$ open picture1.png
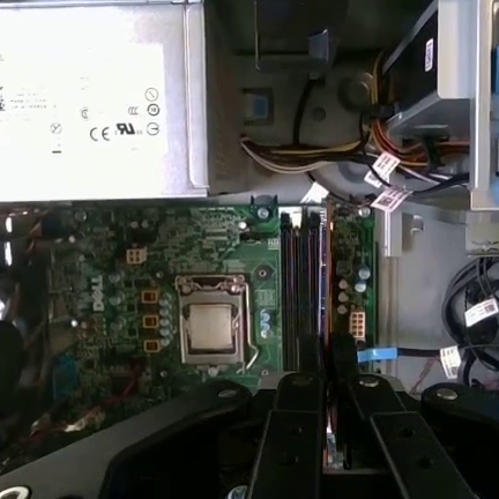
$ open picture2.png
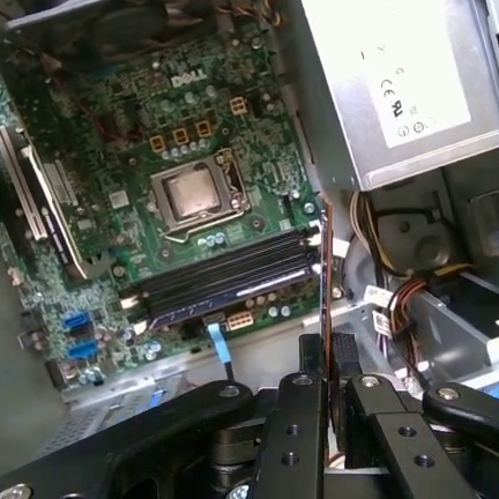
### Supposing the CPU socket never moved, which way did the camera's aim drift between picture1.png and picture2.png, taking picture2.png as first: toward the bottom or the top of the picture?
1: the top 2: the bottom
1

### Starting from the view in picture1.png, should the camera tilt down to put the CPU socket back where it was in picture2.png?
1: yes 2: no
1

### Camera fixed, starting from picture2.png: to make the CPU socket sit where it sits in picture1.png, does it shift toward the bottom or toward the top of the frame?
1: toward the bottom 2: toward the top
1

